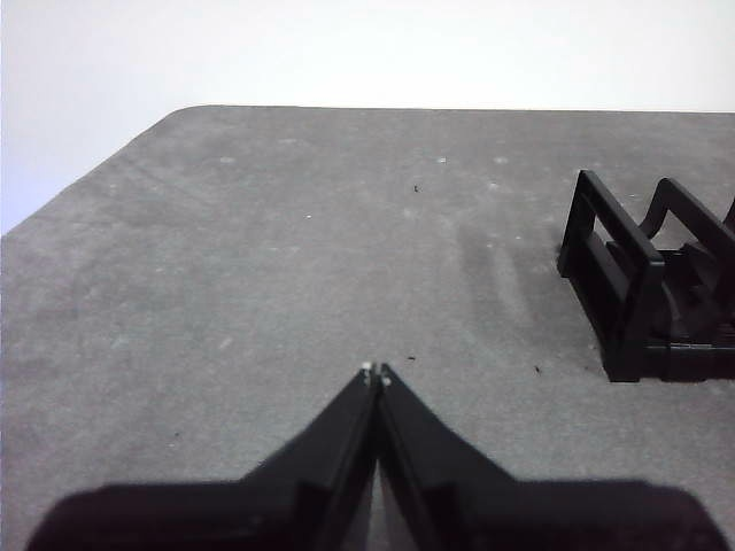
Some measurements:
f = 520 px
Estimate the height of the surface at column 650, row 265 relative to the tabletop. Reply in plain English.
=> Its height is 0.076 meters.
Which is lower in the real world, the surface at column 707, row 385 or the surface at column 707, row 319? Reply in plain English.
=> It's the surface at column 707, row 385.
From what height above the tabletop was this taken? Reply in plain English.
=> The camera is at 0.212 meters.
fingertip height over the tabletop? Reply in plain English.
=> The drop is 0.116 meters.
